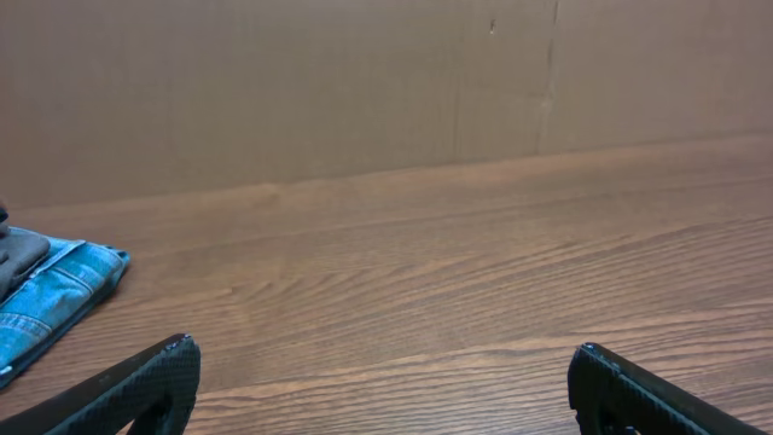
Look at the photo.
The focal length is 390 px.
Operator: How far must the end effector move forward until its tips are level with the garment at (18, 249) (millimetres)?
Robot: 210 millimetres.
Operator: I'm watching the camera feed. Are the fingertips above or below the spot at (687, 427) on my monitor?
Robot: Above.
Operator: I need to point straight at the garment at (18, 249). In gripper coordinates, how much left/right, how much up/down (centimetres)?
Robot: Left 31.0 centimetres / down 9.5 centimetres.
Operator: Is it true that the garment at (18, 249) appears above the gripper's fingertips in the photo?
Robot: Yes.
